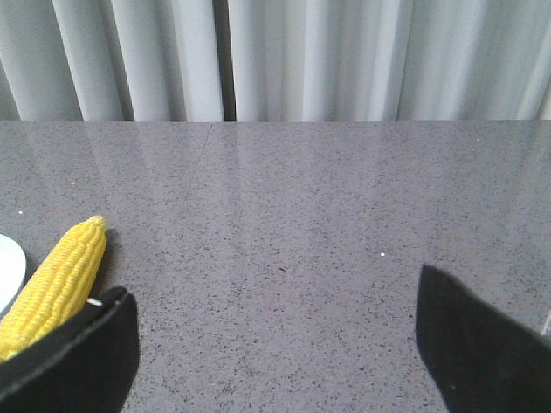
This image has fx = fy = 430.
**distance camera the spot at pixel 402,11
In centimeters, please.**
63.0 centimeters

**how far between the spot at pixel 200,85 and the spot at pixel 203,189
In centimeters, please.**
22.9 centimeters

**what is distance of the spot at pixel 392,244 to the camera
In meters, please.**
0.459 meters

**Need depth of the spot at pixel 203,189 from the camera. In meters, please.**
0.552 meters

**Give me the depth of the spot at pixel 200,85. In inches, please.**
27.4 inches

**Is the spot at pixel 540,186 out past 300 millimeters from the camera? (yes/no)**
Yes

